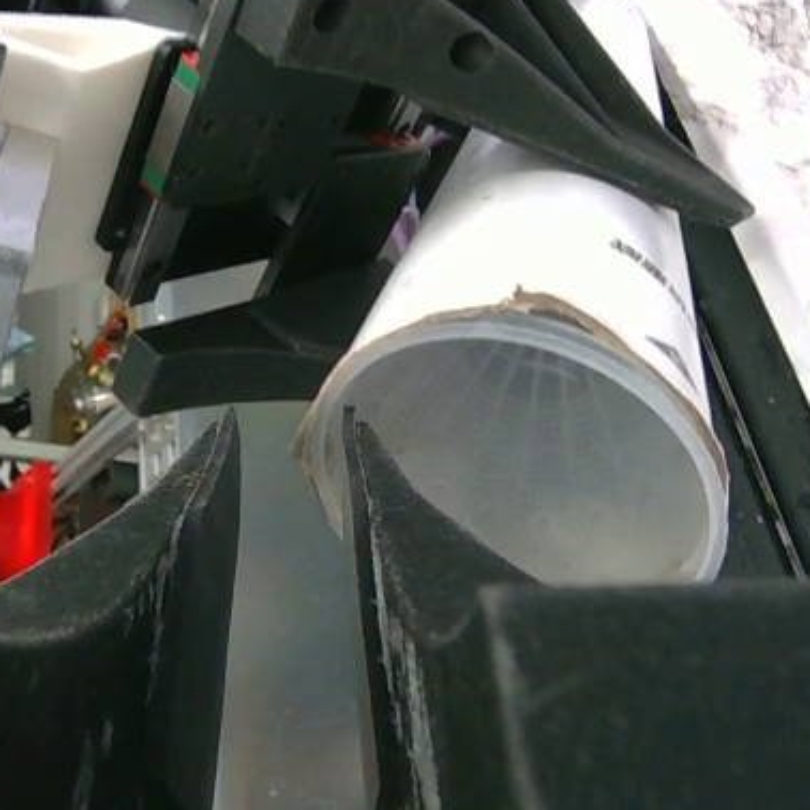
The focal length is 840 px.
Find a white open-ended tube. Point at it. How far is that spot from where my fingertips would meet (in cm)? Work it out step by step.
Where the fingertips would meet: pixel (290, 433), depth ~ 14.9 cm
White open-ended tube: pixel (521, 365), depth ~ 15.7 cm
Ahead = object depth - fingertip depth = 15.7 - 14.9 = 0.8 cm
Right of the fingertips ~ 4.3 cm
Down from the fingertips ~ -1.1 cm
Straight-line distance = sqrt(ahead**2 + right**2 + down**2) = sqrt(0.8**2 + 4.3**2 + (-1.1)**2) = 4.5 cm
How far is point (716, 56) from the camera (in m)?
0.421
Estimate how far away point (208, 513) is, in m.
0.112
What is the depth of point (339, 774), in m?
0.532
